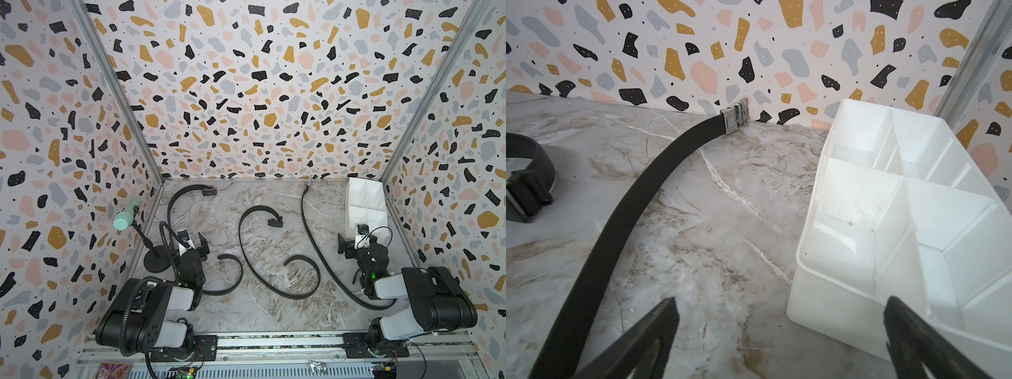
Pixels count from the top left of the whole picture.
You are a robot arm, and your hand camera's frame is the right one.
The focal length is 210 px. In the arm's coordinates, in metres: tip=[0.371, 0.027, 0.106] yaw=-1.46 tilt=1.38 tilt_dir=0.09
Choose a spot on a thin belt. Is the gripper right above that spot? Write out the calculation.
Thin belt: pixel (630, 210)
Where the gripper would land: (772, 373)
Error right in the image ~ -0.154 m
Error up in the image ~ 0.118 m
Image right, in the arm's axes = (cos(yaw), sin(yaw)) = (cos(-1.46), sin(-1.46)) = (0.111, -0.994)
Image up, in the arm's axes = (-sin(yaw), cos(yaw)) = (0.994, 0.111)
Move = error right * image right + error up * image up = -0.154 * (0.111, -0.994) + 0.118 * (0.994, 0.111) = (0.100, 0.166) m
Goal = tip + move = (0.371, 0.027) + (0.100, 0.166) = (0.471, 0.193) m
Distance to move = sqrt(0.100**2 + 0.166**2) = 0.194 m
Lined up (within 0.02 m)? 0.194 >= 0.02, so no
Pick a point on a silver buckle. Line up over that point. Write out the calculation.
Silver buckle: pixel (734, 118)
Where the gripper would land: (772, 373)
Error right in the image ~ -0.083 m
Error up in the image ~ 0.337 m
Image right, in the arm's axes = (cos(yaw), sin(yaw)) = (cos(-1.46), sin(-1.46)) = (0.111, -0.994)
Image up, in the arm's axes = (-sin(yaw), cos(yaw)) = (0.994, 0.111)
Move = error right * image right + error up * image up = -0.083 * (0.111, -0.994) + 0.337 * (0.994, 0.111) = (0.326, 0.120) m
Goal = tip + move = (0.371, 0.027) + (0.326, 0.120) = (0.697, 0.147) m
Distance to move = sqrt(0.326**2 + 0.120**2) = 0.347 m
Lined up already (within 0.02 m)? 0.347 >= 0.02, so no
